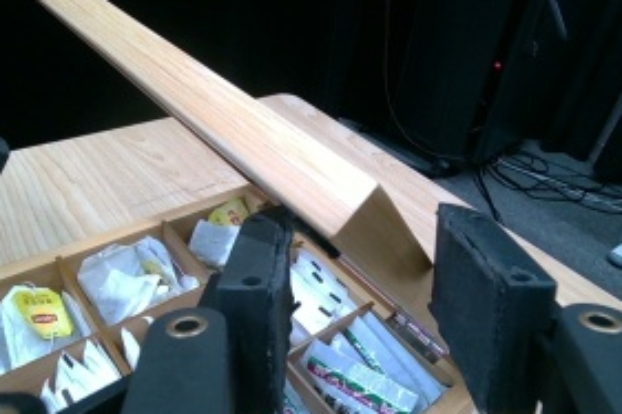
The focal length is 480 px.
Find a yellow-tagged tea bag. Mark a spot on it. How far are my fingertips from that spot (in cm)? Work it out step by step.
Where the fingertips would meet: pixel (360, 236), depth ≈ 11.2 cm
Yellow-tagged tea bag: pixel (38, 302), depth ≈ 27.4 cm
Forward = object depth - fingertip depth = 27.4 - 11.2 = 16.2 cm
Right of the fingertips ≈ -17.1 cm
Down from the fingertips ≈ 4.7 cm
Straight-line distance = √(forward² + right² + down²) = √(16.2² + (-17.1)² + 4.7²) = 24.0 cm
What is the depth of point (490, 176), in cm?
194.2
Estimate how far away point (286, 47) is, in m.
1.584
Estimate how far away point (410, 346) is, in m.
0.277
